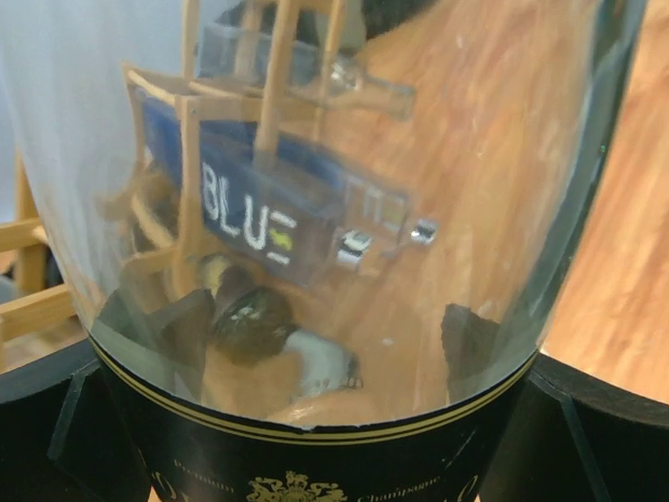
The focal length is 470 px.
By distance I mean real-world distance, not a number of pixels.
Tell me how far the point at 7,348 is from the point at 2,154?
41.2 cm

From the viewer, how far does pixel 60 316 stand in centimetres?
27.6

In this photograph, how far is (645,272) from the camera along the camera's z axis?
0.435 metres

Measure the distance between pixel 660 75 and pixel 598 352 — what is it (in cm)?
36.0

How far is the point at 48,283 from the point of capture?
0.397 m

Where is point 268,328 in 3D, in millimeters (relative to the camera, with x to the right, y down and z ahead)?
(-8, 9, 55)

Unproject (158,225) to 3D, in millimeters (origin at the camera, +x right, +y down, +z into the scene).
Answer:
(-21, -3, 56)

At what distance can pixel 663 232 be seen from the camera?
452 millimetres

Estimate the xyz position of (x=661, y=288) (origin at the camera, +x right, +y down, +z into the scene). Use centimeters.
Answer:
(29.5, 3.4, 42.5)

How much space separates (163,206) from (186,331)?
1.5 centimetres

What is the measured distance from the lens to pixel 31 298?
0.856ft

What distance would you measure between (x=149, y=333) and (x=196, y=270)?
0.034 feet

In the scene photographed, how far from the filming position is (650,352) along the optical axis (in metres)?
0.399

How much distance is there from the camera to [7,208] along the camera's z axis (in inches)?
22.88

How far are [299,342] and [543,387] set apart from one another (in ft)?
0.118

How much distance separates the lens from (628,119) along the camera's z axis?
52.5 cm

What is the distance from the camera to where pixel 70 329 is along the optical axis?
1.006ft
